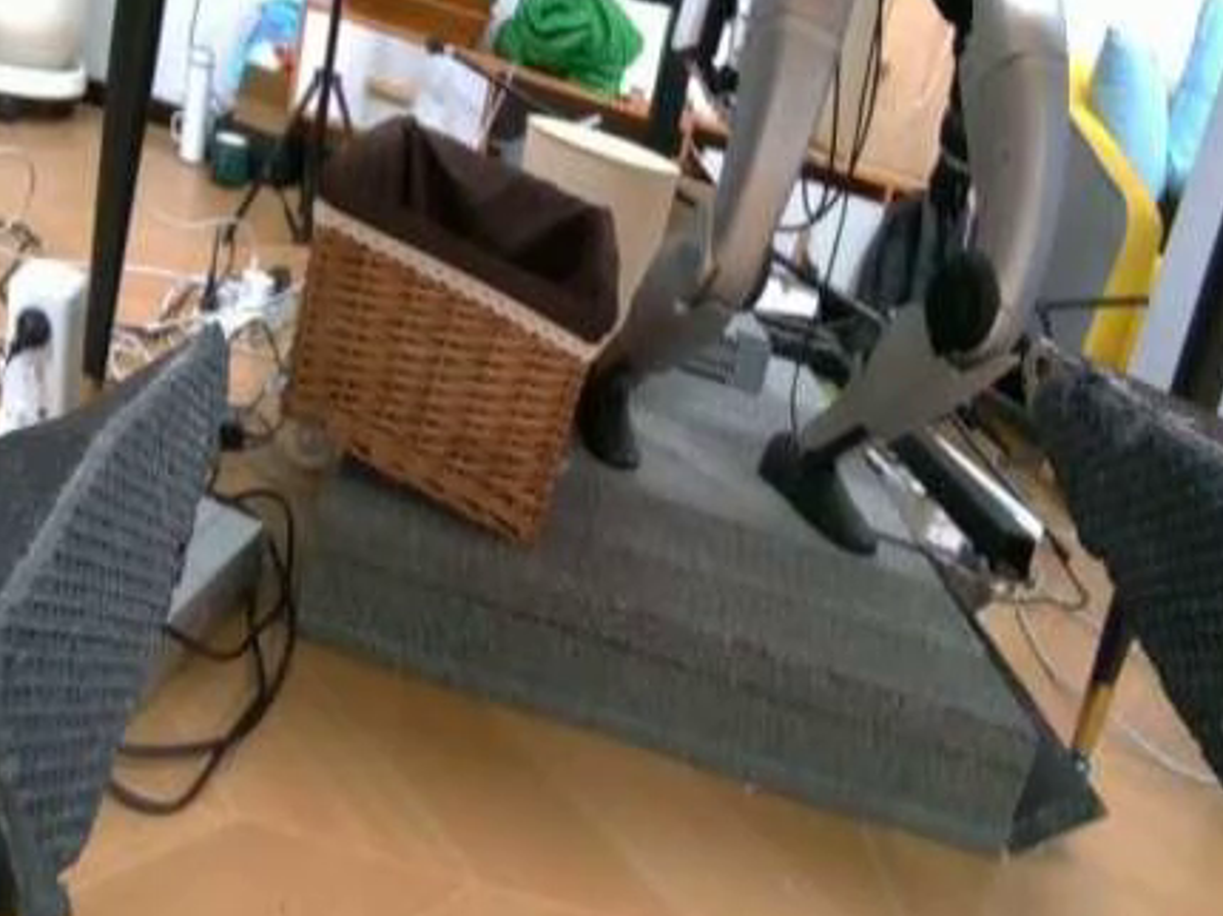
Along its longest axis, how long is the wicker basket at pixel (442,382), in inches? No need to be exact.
11 inches
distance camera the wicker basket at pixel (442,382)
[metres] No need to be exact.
0.93 metres
